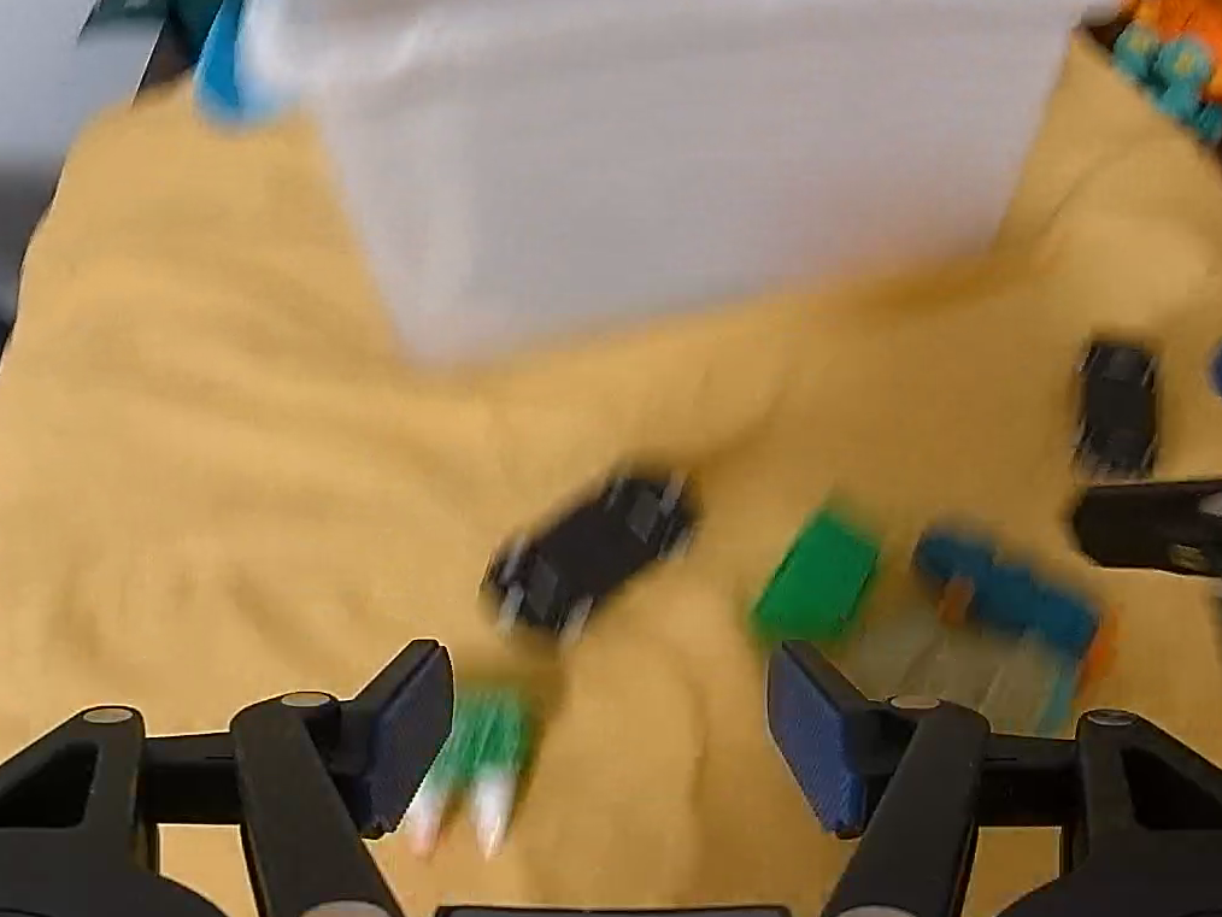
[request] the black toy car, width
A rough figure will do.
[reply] 3 cm
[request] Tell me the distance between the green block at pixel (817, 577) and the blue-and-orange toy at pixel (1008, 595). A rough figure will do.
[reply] 5 cm
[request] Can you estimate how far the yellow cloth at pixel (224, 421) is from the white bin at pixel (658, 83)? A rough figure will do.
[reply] 18 cm
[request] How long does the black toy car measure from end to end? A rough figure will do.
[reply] 6 cm
